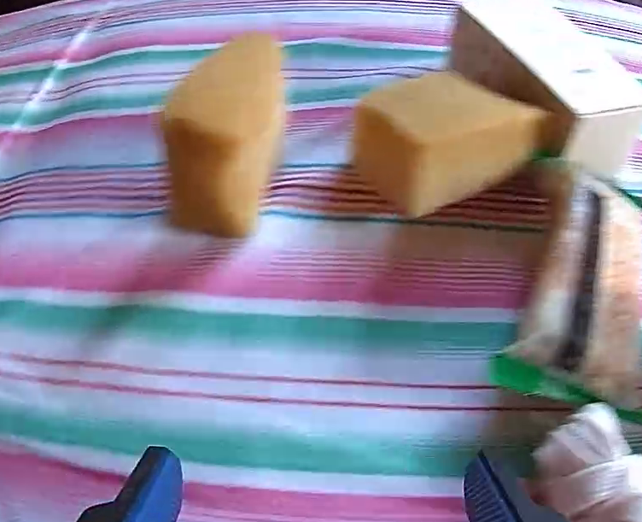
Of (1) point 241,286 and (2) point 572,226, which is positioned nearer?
(2) point 572,226

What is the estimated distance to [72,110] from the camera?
10.84 inches

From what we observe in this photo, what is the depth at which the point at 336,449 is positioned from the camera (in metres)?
0.159

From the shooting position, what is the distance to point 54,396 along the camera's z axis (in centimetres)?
17.1

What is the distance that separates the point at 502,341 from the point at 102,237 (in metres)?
0.169

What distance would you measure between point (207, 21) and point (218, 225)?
0.189 m

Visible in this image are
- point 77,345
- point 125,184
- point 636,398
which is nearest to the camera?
point 636,398

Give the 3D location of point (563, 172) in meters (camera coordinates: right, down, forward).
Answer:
(0.099, -0.038, 0.198)

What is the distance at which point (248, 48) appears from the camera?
0.195m

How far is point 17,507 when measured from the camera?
146 millimetres

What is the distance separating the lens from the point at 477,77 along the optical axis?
240 millimetres

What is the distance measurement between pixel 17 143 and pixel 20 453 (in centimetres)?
18.8

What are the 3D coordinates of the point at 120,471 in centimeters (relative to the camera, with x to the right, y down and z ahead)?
(-6.7, 6.8, 15.5)

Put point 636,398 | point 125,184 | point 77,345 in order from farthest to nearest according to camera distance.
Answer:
point 125,184 → point 77,345 → point 636,398

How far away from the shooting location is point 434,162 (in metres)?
0.187

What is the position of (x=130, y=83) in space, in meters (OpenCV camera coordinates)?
(-0.111, -0.107, 0.284)

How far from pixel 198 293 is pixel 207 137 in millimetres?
59

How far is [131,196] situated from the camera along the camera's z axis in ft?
0.748

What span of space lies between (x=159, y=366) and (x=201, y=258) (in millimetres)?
48

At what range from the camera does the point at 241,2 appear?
1.097ft

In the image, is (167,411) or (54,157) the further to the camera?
(54,157)

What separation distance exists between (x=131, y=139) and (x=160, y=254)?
0.268ft
